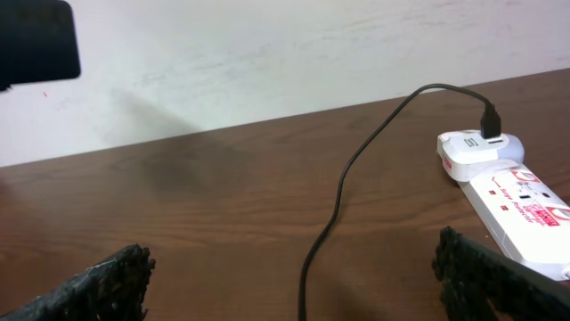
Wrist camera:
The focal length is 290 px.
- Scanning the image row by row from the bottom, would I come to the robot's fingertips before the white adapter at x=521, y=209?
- Yes.
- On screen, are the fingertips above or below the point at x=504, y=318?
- In the camera image, the fingertips are above the point at x=504, y=318.
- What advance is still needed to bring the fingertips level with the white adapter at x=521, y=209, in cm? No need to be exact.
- Approx. 14 cm.
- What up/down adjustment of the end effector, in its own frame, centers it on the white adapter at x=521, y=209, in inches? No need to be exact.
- The gripper should go 3 in down.
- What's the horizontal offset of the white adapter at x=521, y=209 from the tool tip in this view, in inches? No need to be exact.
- About 8 in to the right.
